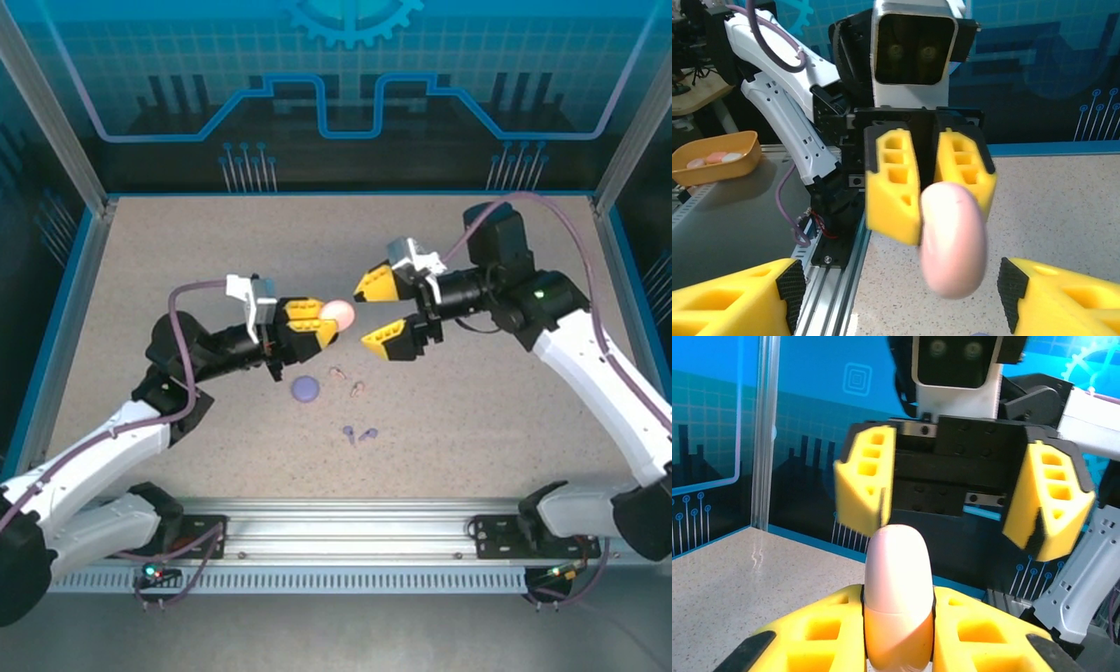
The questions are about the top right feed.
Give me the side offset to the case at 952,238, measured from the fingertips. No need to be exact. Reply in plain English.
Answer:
Probably 2 centimetres right.
